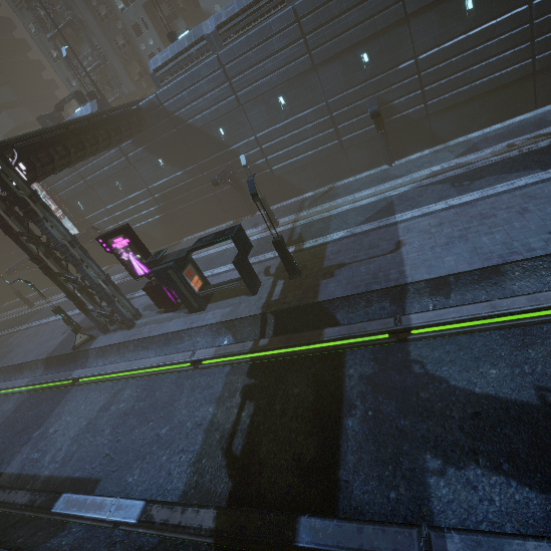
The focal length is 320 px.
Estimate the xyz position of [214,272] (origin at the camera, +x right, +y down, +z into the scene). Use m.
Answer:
(-4.30, -0.24, 22.50)

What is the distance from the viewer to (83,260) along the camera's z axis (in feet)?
63.5

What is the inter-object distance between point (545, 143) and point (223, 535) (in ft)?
73.7

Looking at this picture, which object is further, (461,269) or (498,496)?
(461,269)

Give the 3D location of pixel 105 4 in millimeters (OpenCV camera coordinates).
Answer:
(-18519, -29615, 34106)

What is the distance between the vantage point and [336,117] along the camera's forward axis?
23.1 metres

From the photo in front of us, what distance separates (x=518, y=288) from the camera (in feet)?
37.7

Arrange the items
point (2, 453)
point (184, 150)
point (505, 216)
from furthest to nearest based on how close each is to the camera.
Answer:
point (184, 150), point (2, 453), point (505, 216)

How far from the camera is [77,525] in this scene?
12.1 meters

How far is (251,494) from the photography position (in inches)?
404

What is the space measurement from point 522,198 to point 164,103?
2497 cm

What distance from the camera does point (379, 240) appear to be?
16436 millimetres

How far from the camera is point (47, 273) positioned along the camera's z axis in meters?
19.6

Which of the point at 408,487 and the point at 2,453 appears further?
the point at 2,453

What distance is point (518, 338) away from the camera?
34.1ft

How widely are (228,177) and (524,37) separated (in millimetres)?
20706

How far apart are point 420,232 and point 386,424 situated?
30.3 feet

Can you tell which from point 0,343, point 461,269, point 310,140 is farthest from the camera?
point 0,343

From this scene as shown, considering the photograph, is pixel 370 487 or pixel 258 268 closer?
pixel 370 487

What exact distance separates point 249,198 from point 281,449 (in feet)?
70.9

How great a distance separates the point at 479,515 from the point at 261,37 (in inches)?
1024

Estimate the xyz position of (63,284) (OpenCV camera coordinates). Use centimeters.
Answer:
(-1343, 55, 2028)

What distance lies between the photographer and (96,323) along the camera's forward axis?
71.3 feet
